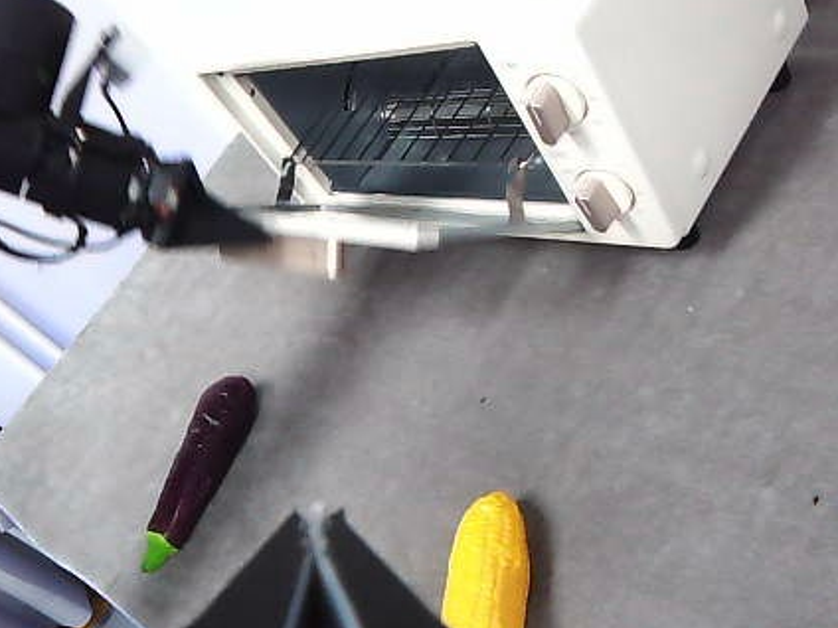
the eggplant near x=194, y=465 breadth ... 1.6 in
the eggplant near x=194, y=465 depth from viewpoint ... 26.9 in
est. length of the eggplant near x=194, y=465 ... 6.6 in
